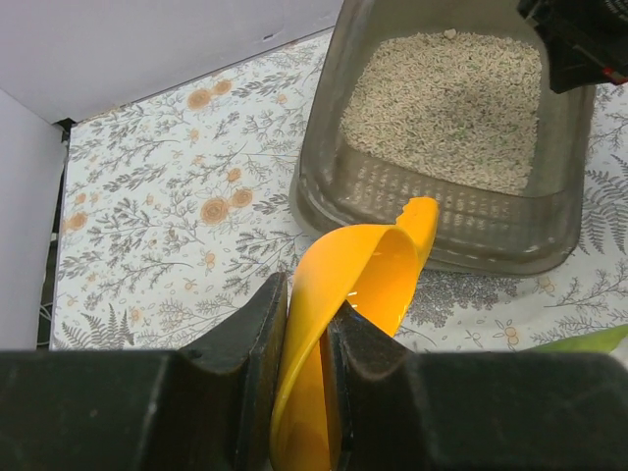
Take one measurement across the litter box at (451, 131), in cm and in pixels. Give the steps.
Physical span ≈ 27.4 cm
Endpoints: (310, 116), (586, 147)
Span in pixels = sqrt((586 - 310)^2 + (147 - 116)^2) = 278 px
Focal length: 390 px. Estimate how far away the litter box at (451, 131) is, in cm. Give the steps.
Distance from the camera = focal length * physical span / span in pixels = 390 * 27.4 / 278 = 38.4 cm
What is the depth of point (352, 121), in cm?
46.5
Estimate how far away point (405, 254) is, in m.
0.181
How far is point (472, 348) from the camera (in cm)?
37.1
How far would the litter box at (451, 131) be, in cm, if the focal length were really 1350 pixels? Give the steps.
Distance from the camera = focal length * physical span / span in pixels = 1350 * 27.4 / 278 = 133.1 cm
